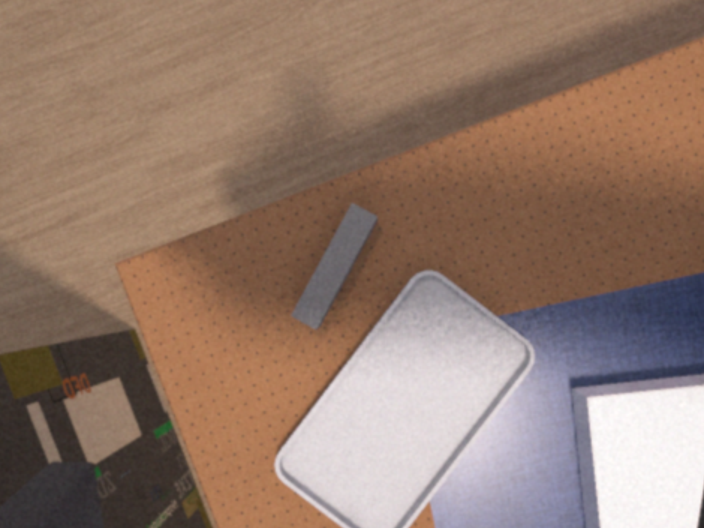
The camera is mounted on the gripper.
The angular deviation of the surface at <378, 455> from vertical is 90°.
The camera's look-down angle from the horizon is 86°.
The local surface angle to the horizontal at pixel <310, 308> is 0°.
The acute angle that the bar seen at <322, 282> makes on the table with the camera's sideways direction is 61°.
